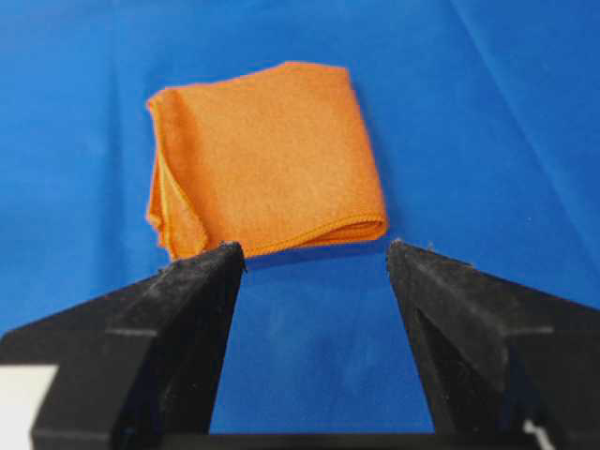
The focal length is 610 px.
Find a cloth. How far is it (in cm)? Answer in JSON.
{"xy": [265, 168], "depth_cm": 38.8}
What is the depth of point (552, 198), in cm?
37.2
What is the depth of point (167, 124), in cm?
40.8
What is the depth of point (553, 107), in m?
0.42
